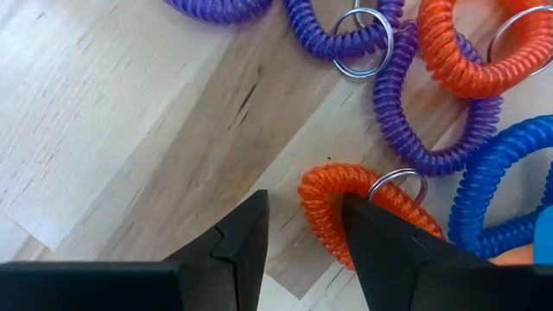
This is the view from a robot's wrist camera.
Input: Which one is closer to the fingertips here, the orange coil located at (334,180) or the blue coil located at (527,137)?
Output: Looks like the orange coil.
Input: need to line the fingers up with the purple coil located at (436,163), which way, left or right?
Output: Hmm, right.
